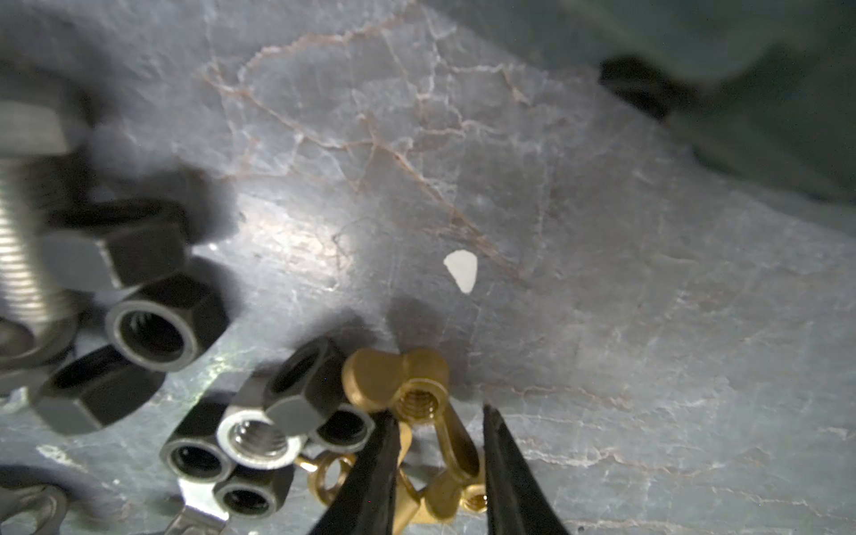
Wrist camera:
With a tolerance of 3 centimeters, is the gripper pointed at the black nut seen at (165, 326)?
Nope.
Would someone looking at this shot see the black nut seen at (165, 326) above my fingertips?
Yep.
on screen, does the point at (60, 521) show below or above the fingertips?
Below.
